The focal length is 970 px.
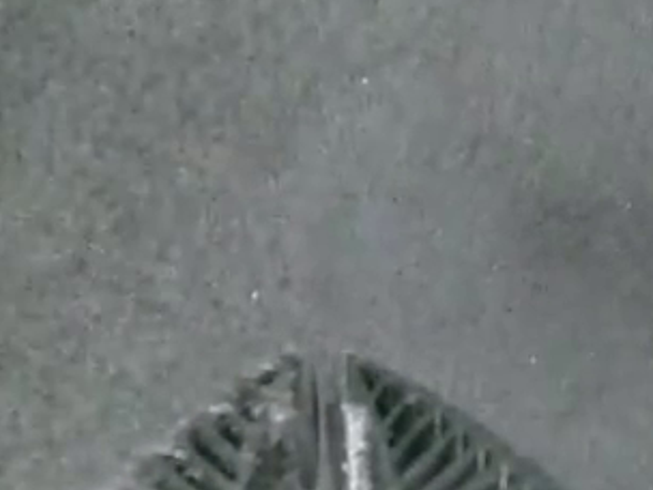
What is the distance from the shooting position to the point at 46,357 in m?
0.179

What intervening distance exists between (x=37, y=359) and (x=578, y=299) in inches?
3.88

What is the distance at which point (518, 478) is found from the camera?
0.102 meters

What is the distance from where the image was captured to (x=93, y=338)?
0.584 ft

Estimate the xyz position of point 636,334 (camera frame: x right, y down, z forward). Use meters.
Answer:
(0.058, 0.017, 0.179)

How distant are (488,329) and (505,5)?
0.058m

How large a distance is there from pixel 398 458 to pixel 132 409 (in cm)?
8.3

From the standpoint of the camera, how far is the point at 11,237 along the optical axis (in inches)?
6.86

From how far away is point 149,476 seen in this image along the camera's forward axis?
0.343 ft

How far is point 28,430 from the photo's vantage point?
0.595ft

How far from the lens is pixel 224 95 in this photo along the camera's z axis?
0.170m

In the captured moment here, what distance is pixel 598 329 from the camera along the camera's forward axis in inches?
7.02

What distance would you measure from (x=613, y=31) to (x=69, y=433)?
121 millimetres

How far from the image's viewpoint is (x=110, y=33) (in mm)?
168

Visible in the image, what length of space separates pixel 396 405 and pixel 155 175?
7.2 centimetres

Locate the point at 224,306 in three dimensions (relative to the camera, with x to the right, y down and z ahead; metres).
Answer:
(-0.018, 0.011, 0.177)

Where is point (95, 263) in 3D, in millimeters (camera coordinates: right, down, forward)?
(-40, 3, 175)

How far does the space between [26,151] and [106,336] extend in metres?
0.035
